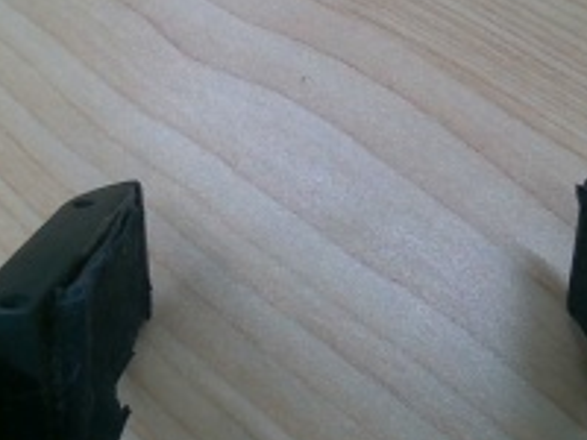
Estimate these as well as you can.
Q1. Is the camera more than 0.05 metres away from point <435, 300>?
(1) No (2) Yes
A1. 2

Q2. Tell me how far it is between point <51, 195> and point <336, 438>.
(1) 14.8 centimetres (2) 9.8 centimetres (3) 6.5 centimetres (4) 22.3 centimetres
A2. 3

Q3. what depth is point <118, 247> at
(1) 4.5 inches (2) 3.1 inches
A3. 2

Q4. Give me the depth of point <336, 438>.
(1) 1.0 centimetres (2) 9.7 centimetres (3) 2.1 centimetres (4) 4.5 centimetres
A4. 2

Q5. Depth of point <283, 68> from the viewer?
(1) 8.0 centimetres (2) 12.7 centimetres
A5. 2

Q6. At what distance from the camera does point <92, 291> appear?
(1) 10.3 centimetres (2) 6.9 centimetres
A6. 2

